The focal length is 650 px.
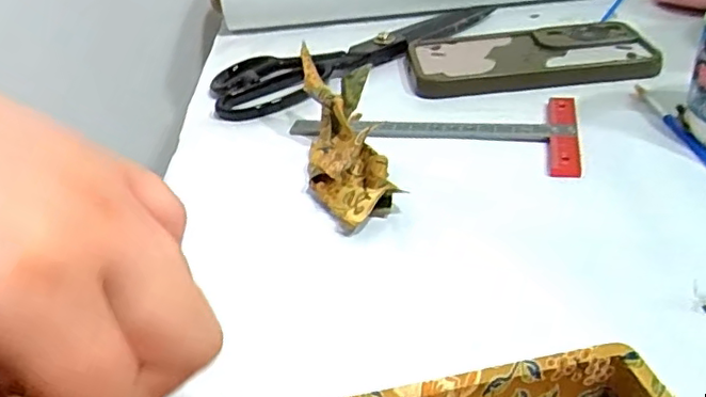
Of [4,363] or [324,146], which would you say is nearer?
[4,363]

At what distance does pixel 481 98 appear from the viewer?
427mm

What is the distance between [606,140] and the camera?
35.5 centimetres

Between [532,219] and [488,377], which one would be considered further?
[532,219]

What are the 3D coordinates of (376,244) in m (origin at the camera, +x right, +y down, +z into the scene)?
(0.011, 0.022, 0.306)

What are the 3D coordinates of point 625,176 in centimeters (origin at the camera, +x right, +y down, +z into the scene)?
(13.8, -1.1, 32.9)

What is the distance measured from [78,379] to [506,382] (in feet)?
0.396

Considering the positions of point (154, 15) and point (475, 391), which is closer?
point (475, 391)

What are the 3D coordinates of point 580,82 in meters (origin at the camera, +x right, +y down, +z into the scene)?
(0.149, -0.075, 0.424)

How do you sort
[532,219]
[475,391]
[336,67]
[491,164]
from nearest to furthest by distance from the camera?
1. [475,391]
2. [532,219]
3. [491,164]
4. [336,67]

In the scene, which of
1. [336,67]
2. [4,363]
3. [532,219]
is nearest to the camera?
[4,363]

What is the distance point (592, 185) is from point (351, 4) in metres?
0.301

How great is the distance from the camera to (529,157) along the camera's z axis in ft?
1.162

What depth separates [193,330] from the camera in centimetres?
17.0

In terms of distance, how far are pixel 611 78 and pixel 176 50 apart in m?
0.406

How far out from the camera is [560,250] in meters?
0.303

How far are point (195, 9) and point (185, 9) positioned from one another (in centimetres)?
1.1

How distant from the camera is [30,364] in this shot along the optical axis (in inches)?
5.29

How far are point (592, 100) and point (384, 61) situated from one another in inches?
6.11

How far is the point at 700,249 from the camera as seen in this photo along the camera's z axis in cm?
29.1

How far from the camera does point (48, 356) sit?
13.6 centimetres

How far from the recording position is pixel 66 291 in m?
0.137
